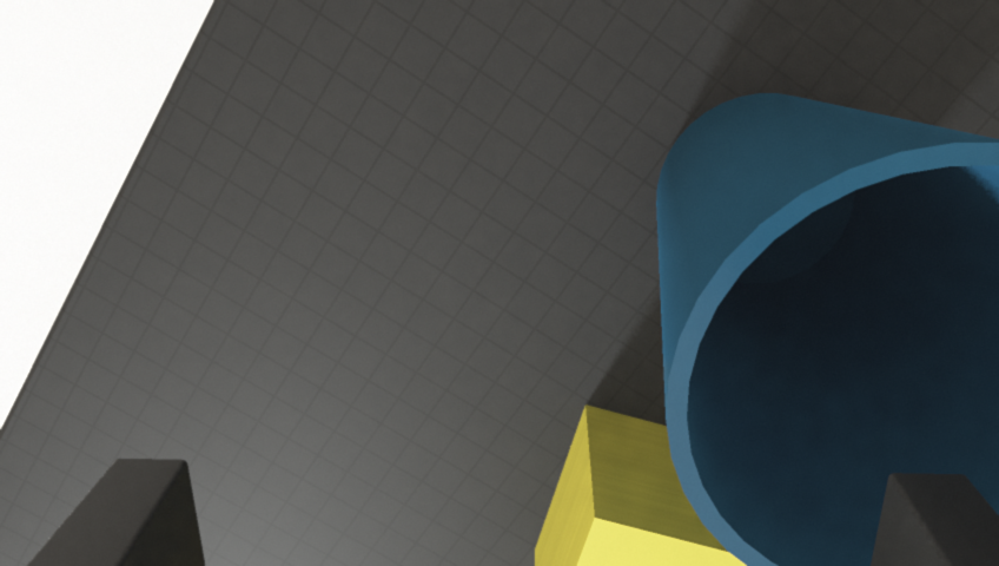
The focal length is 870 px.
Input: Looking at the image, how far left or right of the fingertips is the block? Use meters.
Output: 0.023 m to the right.
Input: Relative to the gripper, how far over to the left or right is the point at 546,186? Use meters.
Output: 0.003 m to the right.
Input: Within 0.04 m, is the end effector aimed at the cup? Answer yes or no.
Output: No.
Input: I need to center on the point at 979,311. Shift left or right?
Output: Right.
